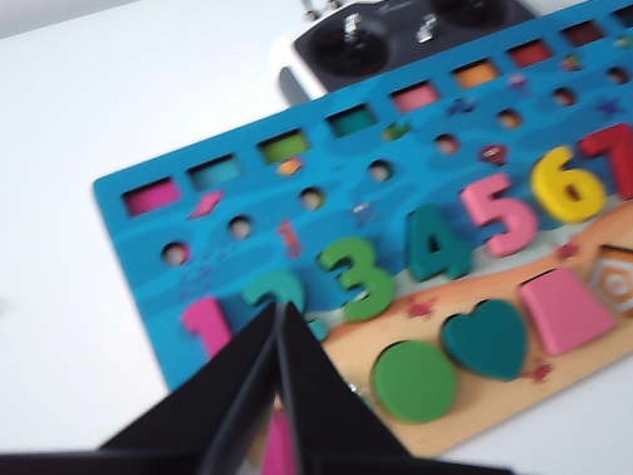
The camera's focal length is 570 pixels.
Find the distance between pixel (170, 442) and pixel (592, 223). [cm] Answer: About 25 cm
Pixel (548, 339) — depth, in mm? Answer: About 251 mm
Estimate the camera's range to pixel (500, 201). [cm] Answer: About 27 cm
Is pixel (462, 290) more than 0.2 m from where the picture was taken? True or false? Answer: True
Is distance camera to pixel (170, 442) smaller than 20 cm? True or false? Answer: True
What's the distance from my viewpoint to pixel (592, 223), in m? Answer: About 0.28 m
